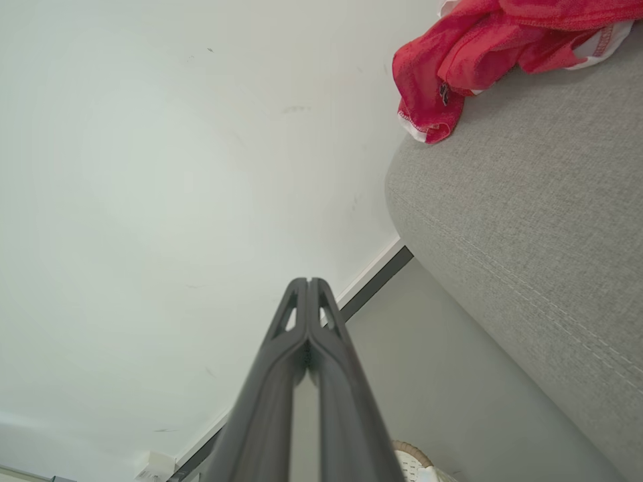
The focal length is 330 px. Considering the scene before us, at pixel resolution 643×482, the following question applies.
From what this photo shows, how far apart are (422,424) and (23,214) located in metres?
0.839

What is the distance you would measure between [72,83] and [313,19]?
1.362 feet

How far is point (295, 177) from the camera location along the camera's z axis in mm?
669

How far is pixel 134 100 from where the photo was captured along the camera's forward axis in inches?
22.17

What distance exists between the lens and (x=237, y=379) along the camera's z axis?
0.864 metres

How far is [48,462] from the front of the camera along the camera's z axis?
0.866 metres

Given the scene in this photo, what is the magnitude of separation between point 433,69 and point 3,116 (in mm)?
683

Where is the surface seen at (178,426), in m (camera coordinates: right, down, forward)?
(-0.423, 0.546, 0.899)

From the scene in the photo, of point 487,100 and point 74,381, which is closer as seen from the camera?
point 487,100

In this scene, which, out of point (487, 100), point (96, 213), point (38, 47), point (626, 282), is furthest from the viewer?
point (96, 213)

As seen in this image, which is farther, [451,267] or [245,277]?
[245,277]

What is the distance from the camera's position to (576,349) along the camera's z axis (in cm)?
17.9

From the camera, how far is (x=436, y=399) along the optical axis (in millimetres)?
556

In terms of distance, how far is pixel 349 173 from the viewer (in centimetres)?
68.7

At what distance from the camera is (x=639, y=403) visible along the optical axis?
0.147m

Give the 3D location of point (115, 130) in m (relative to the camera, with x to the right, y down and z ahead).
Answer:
(-0.366, -0.196, 0.575)

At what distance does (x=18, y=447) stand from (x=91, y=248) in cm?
72.6

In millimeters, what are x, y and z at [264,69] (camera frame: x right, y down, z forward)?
(-100, -296, 583)

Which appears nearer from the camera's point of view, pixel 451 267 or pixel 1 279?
pixel 451 267

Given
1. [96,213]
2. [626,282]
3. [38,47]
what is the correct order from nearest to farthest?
[626,282], [38,47], [96,213]

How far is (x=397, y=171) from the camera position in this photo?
0.412 m

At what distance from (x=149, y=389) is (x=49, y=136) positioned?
63.8cm

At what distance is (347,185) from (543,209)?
1.649ft
